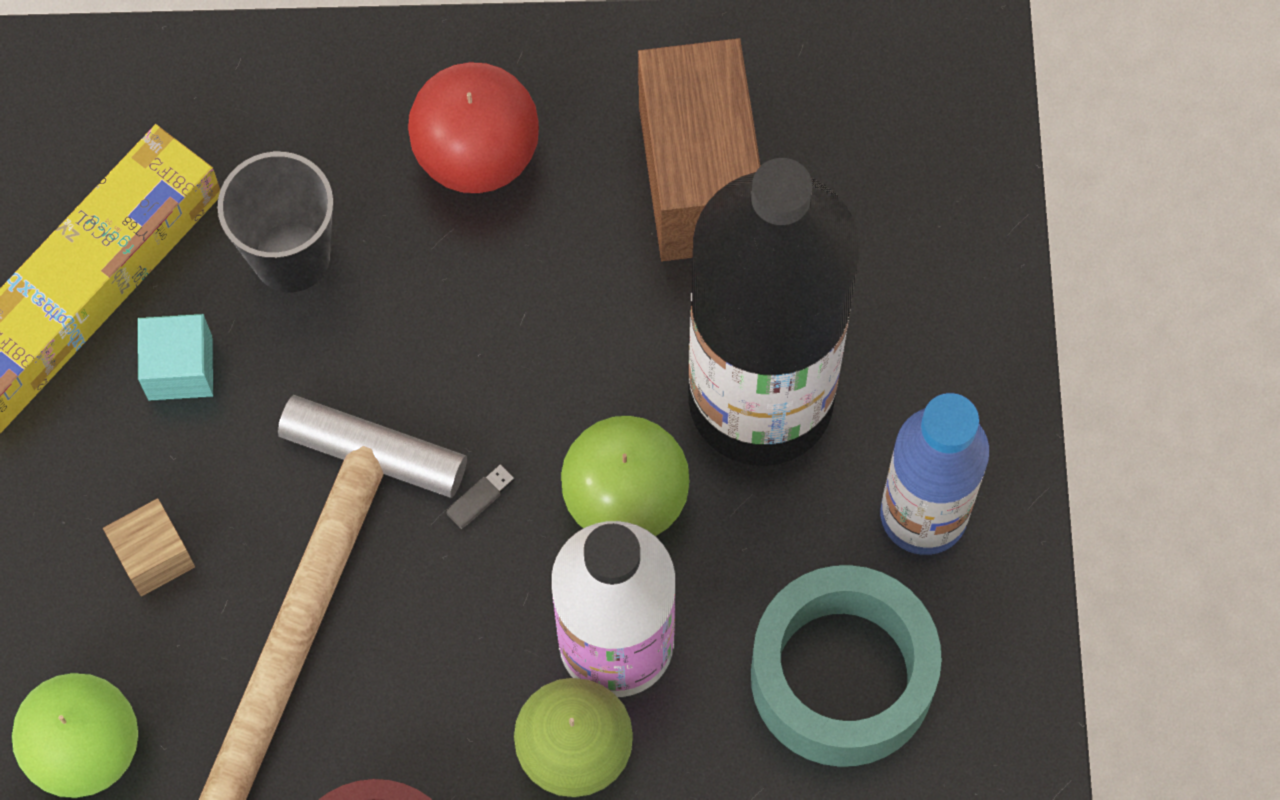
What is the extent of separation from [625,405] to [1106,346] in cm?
102.8

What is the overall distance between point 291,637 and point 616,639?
216 mm

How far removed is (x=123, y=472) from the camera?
1731 millimetres

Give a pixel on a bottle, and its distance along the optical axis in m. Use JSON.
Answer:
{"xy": [769, 312], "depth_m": 1.506}

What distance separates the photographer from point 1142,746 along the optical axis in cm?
254.4

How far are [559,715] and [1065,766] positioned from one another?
29.6cm

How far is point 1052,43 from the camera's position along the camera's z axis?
2777 mm

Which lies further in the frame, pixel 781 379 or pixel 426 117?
pixel 426 117

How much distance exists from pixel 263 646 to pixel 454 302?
241 mm

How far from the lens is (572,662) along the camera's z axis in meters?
1.649

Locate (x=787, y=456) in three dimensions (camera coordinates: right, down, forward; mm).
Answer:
(88, 34, 1721)

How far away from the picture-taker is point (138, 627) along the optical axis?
5.571 ft

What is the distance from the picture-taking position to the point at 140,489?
1.727 m

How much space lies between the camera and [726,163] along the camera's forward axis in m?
1.709

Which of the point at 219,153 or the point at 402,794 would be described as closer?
the point at 402,794

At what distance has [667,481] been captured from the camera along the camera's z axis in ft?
5.458

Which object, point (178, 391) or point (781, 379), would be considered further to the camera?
point (178, 391)

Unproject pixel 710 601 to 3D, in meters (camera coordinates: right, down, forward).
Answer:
(0.041, 0.118, 1.702)
